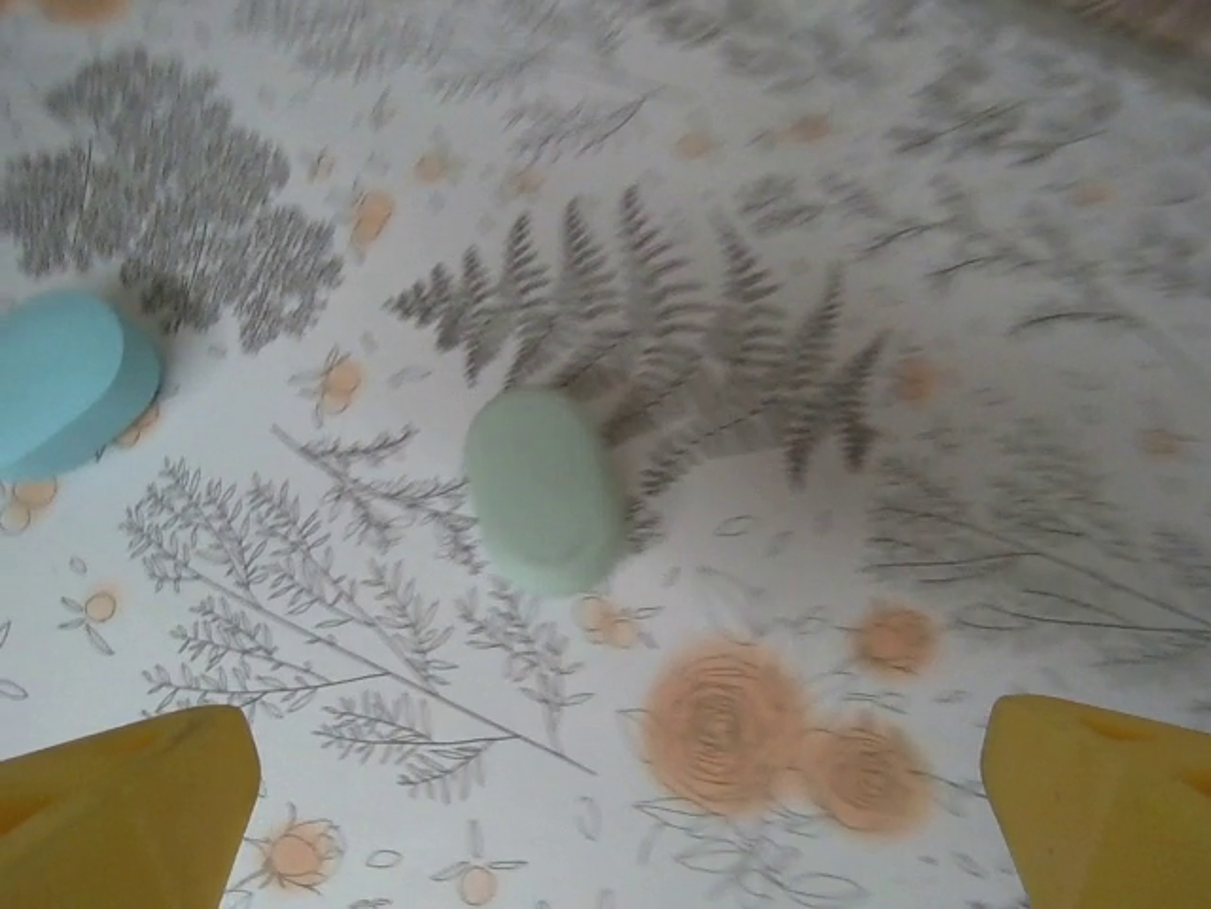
the mint-green oval plastic case at <547, 489> width (real) - 40 mm
length estimate for the mint-green oval plastic case at <547, 489> - 60 mm
estimated depth of the mint-green oval plastic case at <547, 489> - 209 mm
